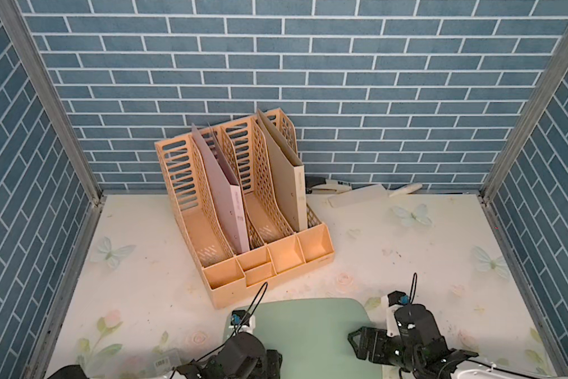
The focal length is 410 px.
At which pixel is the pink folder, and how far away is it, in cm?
(228, 193), 83.1 cm
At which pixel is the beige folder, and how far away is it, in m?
(291, 174), 0.880 m
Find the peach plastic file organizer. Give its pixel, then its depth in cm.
(237, 186), 82.4 cm
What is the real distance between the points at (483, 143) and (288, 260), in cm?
63.3
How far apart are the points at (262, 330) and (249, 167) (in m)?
0.447
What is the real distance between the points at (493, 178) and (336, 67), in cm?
60.7
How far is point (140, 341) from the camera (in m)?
0.934
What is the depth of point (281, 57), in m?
0.949
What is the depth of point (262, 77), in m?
0.988
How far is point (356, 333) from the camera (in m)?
0.864
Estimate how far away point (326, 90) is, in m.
1.014
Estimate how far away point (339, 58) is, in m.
0.950
